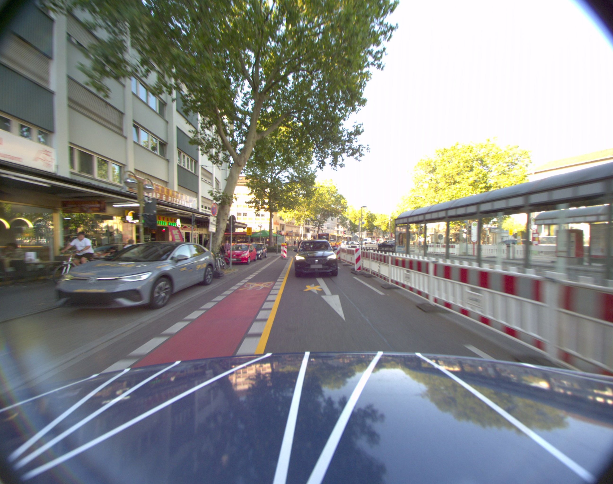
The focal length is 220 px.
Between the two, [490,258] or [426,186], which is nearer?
[490,258]

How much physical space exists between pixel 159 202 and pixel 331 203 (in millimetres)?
47887

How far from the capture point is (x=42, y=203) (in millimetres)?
8180

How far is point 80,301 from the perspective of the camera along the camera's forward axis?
166 inches

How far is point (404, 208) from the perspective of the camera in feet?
229

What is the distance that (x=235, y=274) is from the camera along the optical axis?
11.1 metres

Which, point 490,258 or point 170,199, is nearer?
point 170,199

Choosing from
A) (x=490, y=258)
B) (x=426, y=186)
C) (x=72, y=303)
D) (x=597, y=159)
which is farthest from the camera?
(x=426, y=186)

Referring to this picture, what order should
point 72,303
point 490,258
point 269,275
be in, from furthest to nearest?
point 490,258 → point 269,275 → point 72,303

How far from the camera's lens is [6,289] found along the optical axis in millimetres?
7000

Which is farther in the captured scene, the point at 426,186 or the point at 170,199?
the point at 426,186

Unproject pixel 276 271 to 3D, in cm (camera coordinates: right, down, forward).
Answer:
(-184, 155, 1255)

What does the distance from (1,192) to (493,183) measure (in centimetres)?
5877

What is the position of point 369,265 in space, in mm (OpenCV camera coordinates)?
(2583, 900, 8964)

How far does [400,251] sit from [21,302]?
45.7 ft

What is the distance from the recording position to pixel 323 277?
9.73m

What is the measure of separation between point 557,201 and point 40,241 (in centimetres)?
1701

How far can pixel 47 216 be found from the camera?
8.42 m

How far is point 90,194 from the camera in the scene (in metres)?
7.84

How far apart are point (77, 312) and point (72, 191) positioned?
5496mm

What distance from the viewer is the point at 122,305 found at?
4373 mm

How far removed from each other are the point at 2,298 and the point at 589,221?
23.6 meters

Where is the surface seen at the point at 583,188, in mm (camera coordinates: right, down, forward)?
(5640, -1134, 4400)
